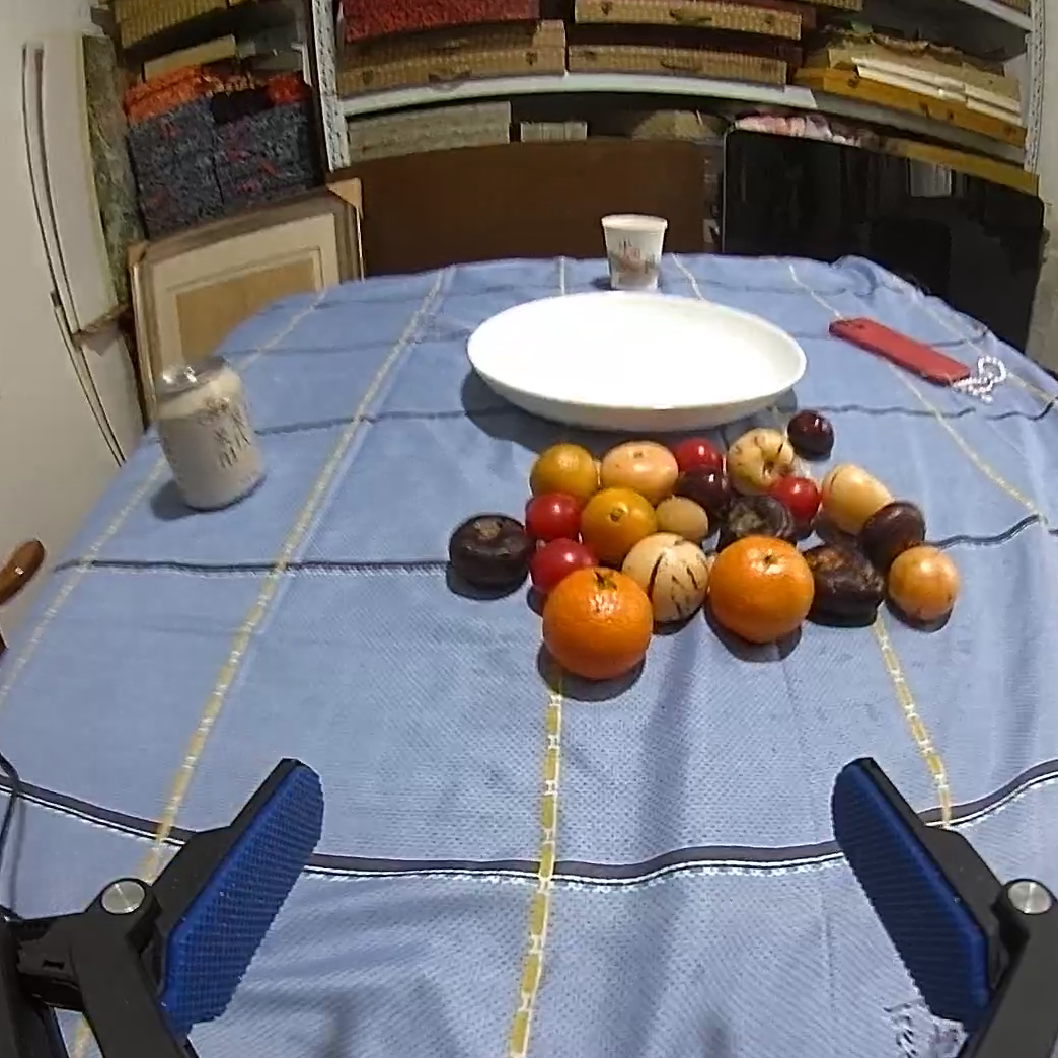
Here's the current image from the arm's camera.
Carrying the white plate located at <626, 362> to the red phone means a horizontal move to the right in the frame.
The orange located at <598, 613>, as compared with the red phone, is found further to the left in the image.
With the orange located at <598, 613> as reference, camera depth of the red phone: farther.
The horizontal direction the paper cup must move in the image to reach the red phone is right.
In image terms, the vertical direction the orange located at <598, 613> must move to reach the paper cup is up.
